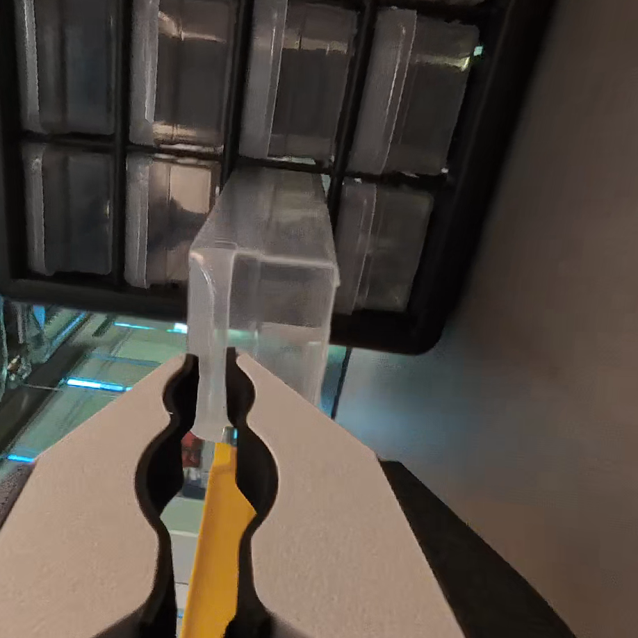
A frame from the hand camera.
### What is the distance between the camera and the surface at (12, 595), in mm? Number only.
62

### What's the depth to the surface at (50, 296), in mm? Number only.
248

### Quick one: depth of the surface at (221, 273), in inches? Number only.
5.7

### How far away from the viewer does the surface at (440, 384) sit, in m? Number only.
0.270

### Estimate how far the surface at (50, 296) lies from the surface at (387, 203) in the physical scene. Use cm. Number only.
15.5

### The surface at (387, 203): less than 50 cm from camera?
Yes

